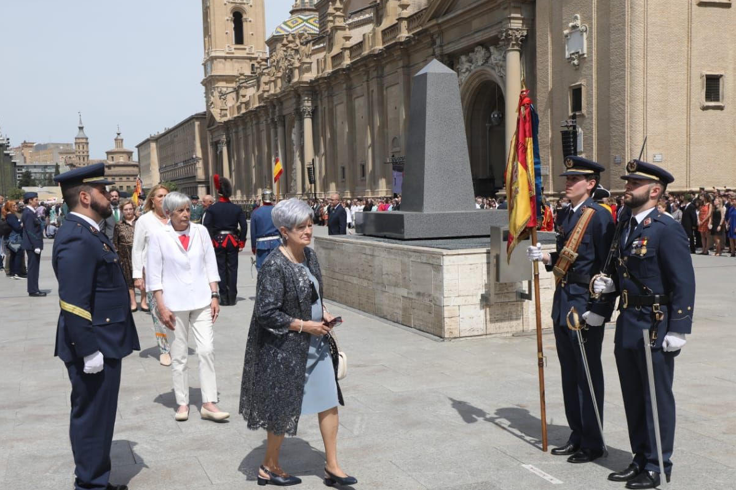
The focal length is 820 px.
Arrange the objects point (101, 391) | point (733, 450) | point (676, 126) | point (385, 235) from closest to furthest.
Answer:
point (101, 391)
point (733, 450)
point (385, 235)
point (676, 126)

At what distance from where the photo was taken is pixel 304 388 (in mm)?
5005

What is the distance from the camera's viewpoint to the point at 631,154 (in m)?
26.2

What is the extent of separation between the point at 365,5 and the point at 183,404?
6666 centimetres

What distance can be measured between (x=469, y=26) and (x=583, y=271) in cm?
3105

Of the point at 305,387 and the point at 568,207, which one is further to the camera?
the point at 568,207

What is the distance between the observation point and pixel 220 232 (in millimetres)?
13242

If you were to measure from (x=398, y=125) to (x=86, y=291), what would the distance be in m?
39.3

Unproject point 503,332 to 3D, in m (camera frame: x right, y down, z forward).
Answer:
(1.71, 1.11, 10.36)

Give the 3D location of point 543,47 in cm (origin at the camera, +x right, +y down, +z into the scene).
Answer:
(639, -721, 3022)

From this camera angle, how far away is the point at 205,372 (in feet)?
23.0

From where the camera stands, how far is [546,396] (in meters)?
7.29

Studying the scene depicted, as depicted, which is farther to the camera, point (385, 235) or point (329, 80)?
point (329, 80)

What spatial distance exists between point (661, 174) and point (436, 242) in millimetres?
6602

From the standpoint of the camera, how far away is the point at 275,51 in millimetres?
79303

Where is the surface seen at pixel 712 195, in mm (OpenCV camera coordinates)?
(10676, -1520, 25504)

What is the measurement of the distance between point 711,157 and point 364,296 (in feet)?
62.7

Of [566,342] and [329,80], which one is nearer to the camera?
[566,342]

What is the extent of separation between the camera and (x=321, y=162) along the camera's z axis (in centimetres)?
5624

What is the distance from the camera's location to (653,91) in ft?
86.7

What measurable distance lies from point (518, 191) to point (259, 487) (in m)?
2.89

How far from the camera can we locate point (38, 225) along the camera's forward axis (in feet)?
53.9

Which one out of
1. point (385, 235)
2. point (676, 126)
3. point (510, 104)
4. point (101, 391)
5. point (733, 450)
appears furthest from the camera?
point (510, 104)
